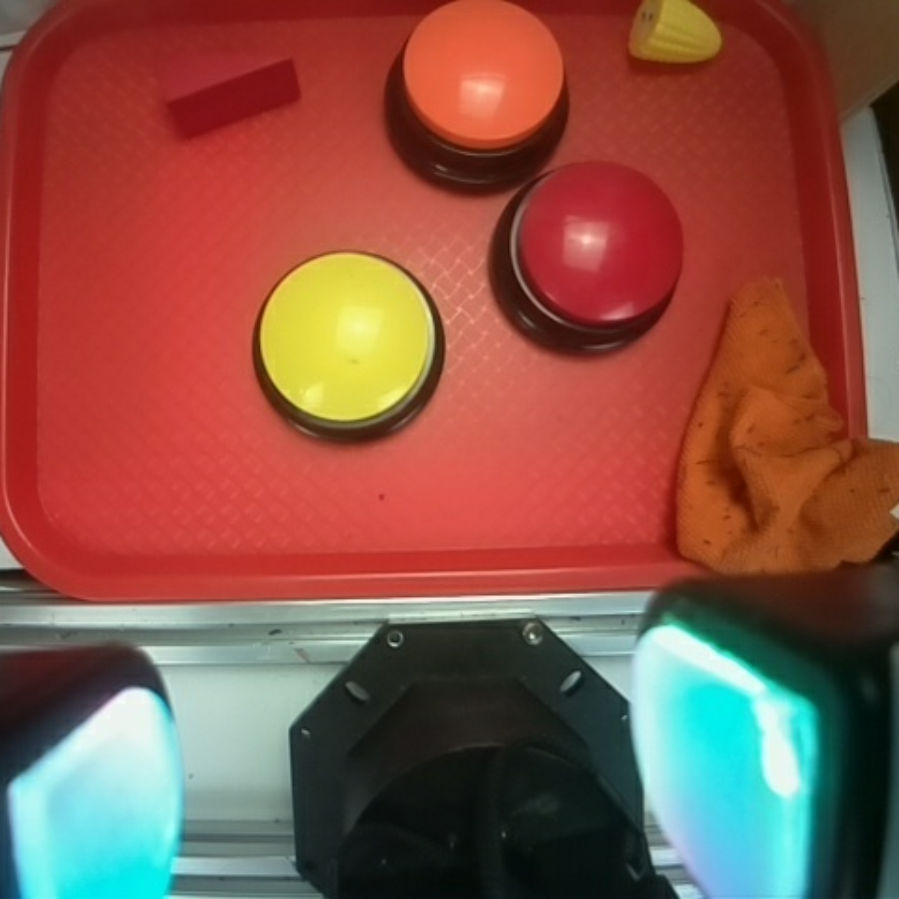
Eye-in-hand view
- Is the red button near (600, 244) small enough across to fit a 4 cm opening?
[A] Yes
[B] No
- [B] No
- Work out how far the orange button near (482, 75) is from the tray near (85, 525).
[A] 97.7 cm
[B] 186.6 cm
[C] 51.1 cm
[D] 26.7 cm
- [D] 26.7 cm
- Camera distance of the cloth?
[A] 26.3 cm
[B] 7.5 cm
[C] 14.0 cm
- [A] 26.3 cm
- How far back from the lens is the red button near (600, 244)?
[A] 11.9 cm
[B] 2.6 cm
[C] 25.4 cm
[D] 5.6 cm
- [C] 25.4 cm
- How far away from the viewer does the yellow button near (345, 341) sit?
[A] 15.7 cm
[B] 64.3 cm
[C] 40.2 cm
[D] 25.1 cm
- [D] 25.1 cm
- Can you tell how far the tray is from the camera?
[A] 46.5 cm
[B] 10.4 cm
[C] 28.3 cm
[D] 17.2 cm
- [C] 28.3 cm
